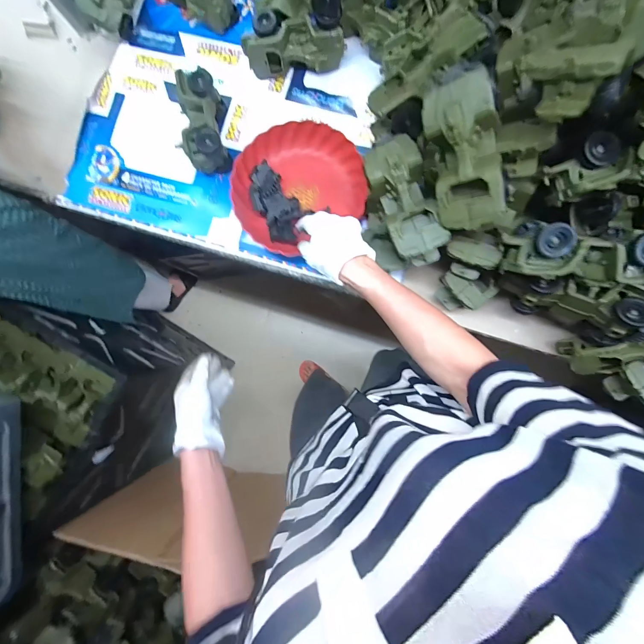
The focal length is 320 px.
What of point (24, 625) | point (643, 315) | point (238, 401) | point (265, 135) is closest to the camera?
point (643, 315)

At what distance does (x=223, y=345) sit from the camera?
4.305ft

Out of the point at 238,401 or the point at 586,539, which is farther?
the point at 238,401

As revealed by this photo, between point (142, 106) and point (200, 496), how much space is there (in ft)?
2.425

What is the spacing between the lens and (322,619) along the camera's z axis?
7.21 inches

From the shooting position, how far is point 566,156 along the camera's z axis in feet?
1.579

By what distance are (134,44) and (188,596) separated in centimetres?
95.0

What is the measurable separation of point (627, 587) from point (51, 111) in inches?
41.46

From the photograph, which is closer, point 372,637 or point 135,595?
point 372,637

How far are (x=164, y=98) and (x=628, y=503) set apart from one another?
88.0 cm

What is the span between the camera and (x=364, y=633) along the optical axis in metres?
0.167

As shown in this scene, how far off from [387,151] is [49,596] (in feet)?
3.760

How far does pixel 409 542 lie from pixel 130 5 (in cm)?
99.1

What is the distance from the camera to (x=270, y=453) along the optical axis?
49.50 inches

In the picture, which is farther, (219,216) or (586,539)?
(219,216)

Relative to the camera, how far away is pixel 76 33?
26.24 inches

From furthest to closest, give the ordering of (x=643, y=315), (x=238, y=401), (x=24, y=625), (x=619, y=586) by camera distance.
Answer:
(x=238, y=401) > (x=24, y=625) > (x=643, y=315) > (x=619, y=586)

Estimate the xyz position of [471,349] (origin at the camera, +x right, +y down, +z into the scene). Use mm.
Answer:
(170, 32, 358)

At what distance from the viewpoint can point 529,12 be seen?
0.456 m

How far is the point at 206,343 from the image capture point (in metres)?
1.305

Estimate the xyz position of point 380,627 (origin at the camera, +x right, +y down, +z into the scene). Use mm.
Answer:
(31, 162, 167)

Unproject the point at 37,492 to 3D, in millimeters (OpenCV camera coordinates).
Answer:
(-583, 349, 646)

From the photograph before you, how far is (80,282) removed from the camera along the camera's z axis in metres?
0.841
